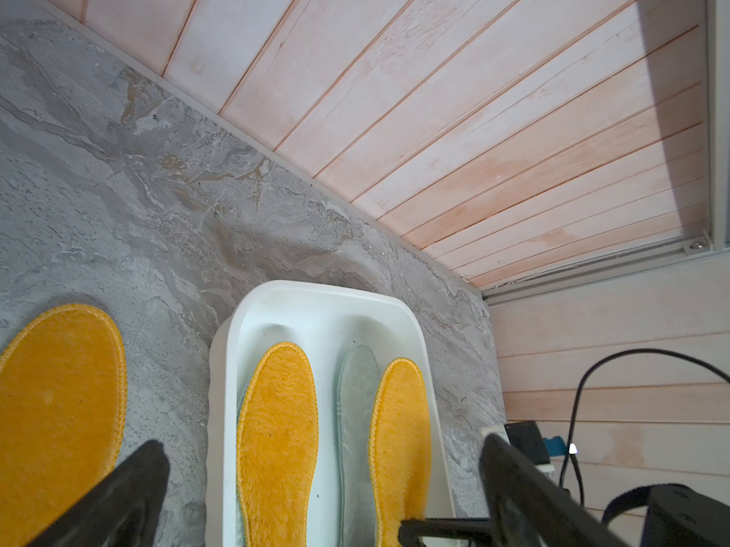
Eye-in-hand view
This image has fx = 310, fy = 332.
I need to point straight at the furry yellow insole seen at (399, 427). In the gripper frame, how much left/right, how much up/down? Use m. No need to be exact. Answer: right by 0.07 m; down by 0.17 m
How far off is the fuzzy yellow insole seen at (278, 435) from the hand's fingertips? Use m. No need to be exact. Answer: 0.19 m
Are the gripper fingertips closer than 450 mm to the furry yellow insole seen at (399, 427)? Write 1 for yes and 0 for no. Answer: 1
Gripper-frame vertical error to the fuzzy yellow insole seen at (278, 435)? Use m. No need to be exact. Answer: down by 0.14 m
